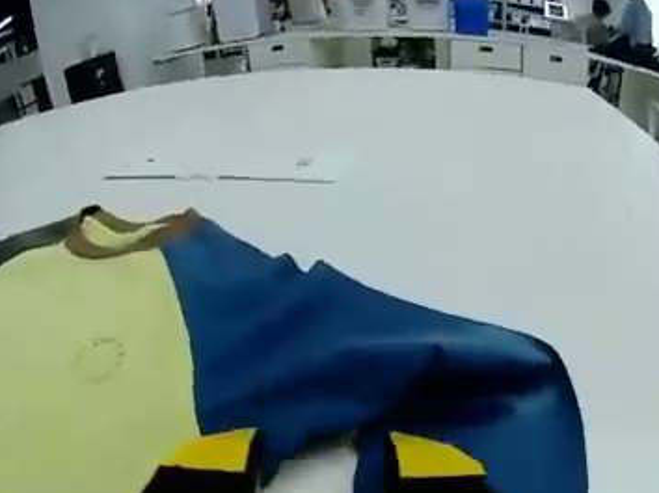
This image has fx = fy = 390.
Q: How far away does the blue sleeve at (390, 361) sit from the point where this was shot?
A: About 154 mm.
Q: How far is the spot at pixel (120, 95) from me, looking through this camera?
A: Close to 926 mm.
Q: Tell me if the spot at pixel (609, 423) is farther away than the spot at pixel (120, 101).
A: no
Q: I'm trying to tell which is farther from the camera, the spot at pixel (8, 58) or the spot at pixel (639, 374).
A: the spot at pixel (8, 58)
